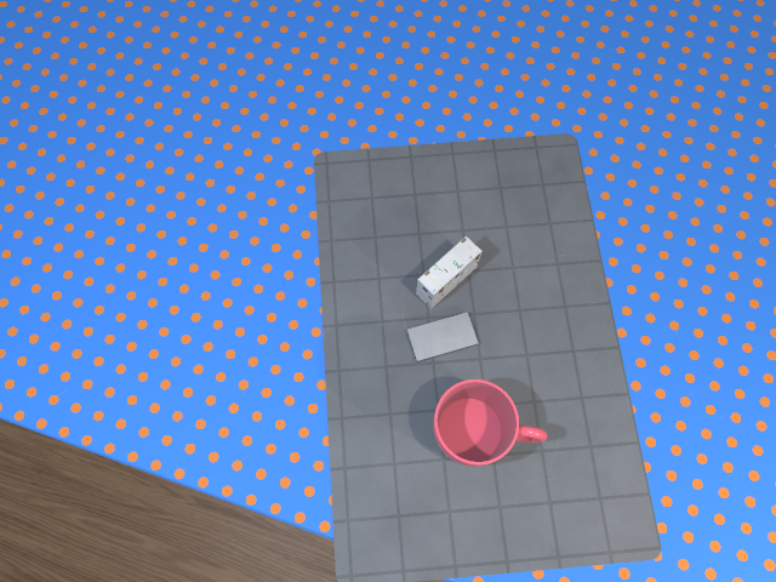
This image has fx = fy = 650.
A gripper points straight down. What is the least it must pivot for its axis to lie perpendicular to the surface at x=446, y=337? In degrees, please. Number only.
0
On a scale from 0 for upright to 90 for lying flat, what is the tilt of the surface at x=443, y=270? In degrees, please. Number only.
90
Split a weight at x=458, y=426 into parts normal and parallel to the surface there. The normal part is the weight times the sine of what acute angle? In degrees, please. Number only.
90
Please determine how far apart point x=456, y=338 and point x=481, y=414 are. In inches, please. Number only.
3.1
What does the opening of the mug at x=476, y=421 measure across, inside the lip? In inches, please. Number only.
2.7
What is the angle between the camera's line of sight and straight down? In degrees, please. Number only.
19
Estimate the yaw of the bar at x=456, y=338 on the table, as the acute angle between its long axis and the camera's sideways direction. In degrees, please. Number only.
16
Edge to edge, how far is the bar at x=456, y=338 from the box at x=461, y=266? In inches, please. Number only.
0.6
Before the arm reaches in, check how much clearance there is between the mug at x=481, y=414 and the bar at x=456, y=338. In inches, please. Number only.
1.7
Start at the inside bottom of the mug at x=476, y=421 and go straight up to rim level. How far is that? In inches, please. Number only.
2.2
